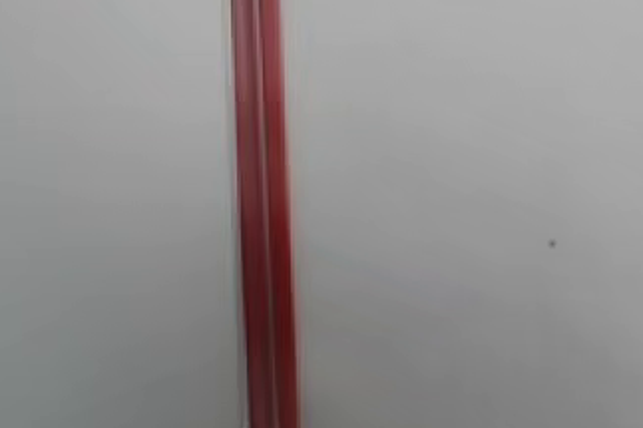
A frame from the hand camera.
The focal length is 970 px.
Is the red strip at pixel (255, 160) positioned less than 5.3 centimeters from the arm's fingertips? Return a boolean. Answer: false
